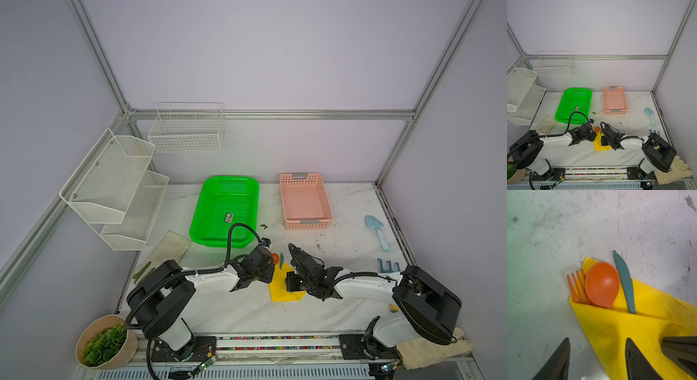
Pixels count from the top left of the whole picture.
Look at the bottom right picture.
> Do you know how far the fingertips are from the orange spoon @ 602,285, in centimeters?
5.3 cm.
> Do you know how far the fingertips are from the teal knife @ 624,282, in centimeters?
6.9 cm.
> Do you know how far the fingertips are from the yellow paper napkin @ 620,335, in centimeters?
3.0 cm.
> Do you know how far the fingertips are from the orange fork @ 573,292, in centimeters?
5.3 cm.
